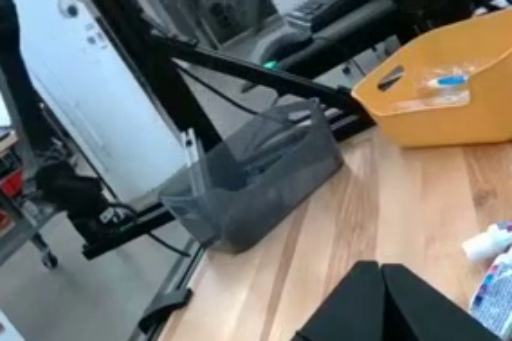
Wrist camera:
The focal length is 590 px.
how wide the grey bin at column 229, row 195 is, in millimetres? That'd be about 202 millimetres.
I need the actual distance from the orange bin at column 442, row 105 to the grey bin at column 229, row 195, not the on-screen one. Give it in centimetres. ~24.3 centimetres
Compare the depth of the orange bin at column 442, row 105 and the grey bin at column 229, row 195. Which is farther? The grey bin is further.
